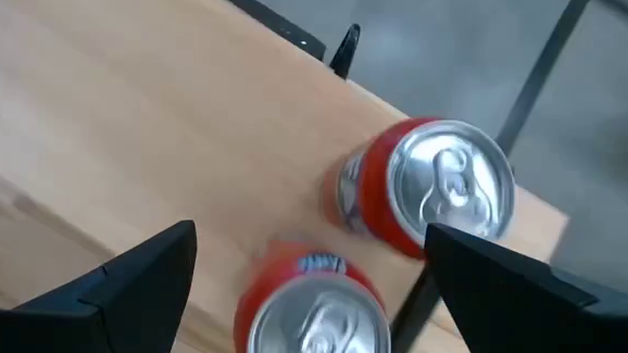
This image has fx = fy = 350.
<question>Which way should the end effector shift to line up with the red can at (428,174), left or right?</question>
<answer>Pretty sure it's right.</answer>
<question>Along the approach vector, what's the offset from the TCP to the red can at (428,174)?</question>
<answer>About 3.3 centimetres, forward only.</answer>
